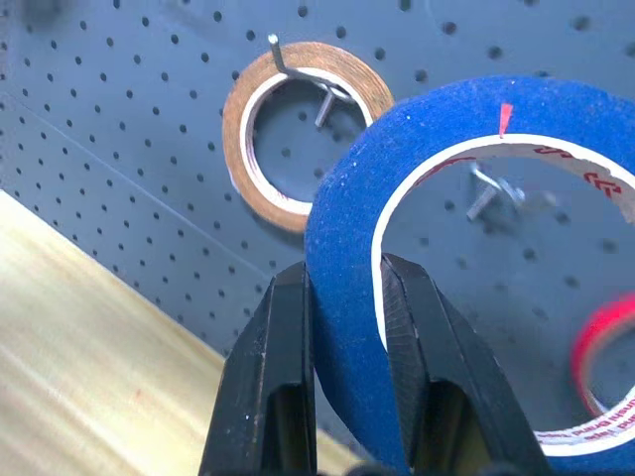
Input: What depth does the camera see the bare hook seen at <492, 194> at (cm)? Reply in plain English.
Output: In this image, the depth of the bare hook seen at <492, 194> is roughly 18.9 cm.
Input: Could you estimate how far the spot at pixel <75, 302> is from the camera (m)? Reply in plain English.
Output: The z-distance from the camera to the spot at pixel <75, 302> is 0.302 m.
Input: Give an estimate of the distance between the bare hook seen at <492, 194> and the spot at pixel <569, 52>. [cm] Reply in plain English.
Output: Going straight from the bare hook seen at <492, 194> to the spot at pixel <569, 52> covers 6.6 cm.
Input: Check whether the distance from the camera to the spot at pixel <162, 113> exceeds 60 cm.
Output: no
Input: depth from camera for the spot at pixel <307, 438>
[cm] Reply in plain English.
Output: The spot at pixel <307, 438> sits 6.5 cm from the camera.
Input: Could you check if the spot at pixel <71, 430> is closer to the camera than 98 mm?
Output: no
